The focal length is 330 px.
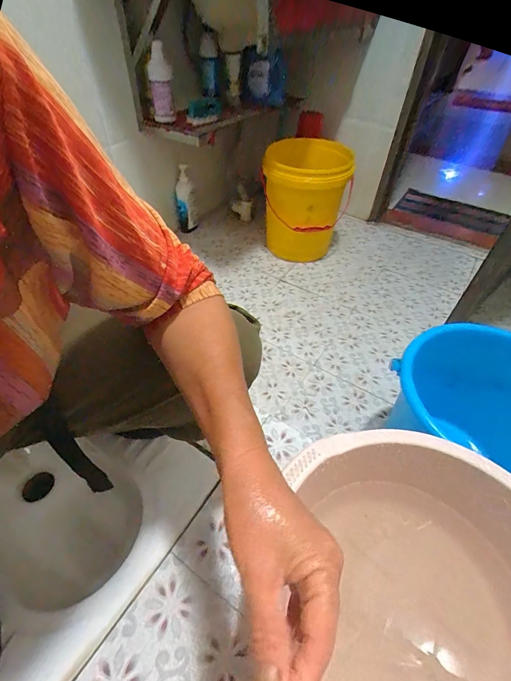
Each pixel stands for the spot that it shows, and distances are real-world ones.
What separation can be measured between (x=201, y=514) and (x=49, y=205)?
0.54m

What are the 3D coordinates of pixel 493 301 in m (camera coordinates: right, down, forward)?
(0.876, -0.143, 1.211)

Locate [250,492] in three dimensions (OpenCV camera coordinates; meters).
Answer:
(-0.003, 0.101, 0.217)

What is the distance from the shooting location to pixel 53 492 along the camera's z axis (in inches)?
29.25

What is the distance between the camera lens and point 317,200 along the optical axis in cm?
108.2

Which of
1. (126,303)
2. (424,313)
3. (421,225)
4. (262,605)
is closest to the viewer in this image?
(262,605)

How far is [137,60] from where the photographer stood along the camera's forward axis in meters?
1.02

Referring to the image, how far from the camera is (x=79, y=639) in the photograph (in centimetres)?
46.1

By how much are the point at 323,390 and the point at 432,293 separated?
65.8 cm

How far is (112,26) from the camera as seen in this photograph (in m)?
0.96

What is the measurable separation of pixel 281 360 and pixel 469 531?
60.7 centimetres

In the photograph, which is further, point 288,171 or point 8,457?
point 288,171

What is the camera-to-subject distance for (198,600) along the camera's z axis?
48.9 cm

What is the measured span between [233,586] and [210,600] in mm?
36

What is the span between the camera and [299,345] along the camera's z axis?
1.04 meters

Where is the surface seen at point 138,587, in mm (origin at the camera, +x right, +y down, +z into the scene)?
(-178, 377, 501)

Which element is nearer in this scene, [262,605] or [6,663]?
[262,605]

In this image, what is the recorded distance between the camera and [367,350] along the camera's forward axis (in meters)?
1.02

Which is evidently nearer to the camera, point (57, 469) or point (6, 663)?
point (6, 663)

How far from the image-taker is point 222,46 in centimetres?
109.8

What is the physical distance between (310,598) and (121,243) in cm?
26.4

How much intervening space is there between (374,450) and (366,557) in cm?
18.4

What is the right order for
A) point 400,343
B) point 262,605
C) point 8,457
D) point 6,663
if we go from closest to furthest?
1. point 262,605
2. point 6,663
3. point 8,457
4. point 400,343
